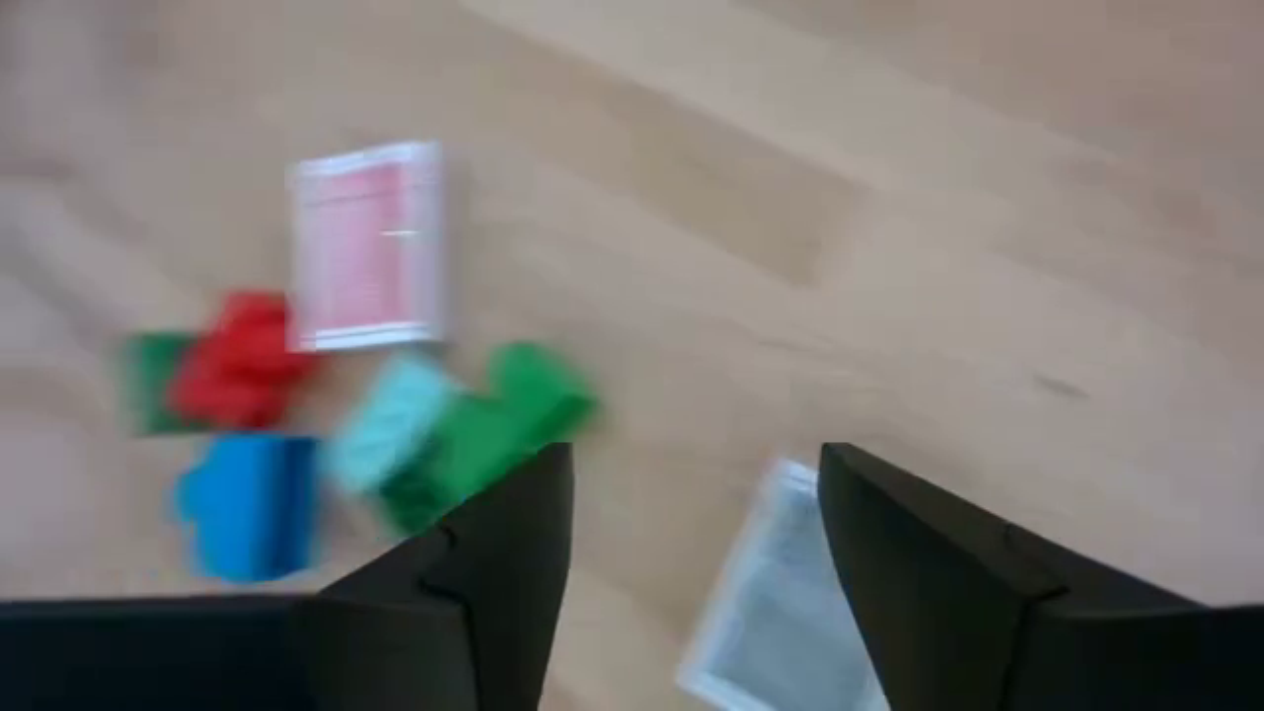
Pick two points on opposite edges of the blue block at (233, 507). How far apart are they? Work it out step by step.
Real span ≈ 6.0 cm
Edges: (176, 507), (315, 507)
Span in pixels = 315 − 176 = 139 px
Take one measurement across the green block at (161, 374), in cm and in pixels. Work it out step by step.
Real span ≈ 4.8 cm
Edges: (157, 333), (168, 433)
Span in pixels = √((168 − 157)² + (433 − 333)²) = 101 px
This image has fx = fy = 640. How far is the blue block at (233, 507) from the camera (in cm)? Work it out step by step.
Distance from the camera = focal length × real span ÷ span in pixels = 640 × 6.0 ÷ 139 = 27.6 cm
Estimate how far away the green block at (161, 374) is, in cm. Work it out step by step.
Distance from the camera = focal length × real span ÷ span in pixels = 640 × 4.8 ÷ 101 = 30.4 cm
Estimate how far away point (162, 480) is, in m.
0.33
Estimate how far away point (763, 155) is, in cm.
25.8
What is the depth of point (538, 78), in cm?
29.1
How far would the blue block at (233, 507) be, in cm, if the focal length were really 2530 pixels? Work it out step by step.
Distance from the camera = focal length × real span ÷ span in pixels = 2530 × 6.0 ÷ 139 = 109.2 cm
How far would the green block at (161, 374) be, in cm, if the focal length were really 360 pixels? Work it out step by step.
Distance from the camera = focal length × real span ÷ span in pixels = 360 × 4.8 ÷ 101 = 17.1 cm
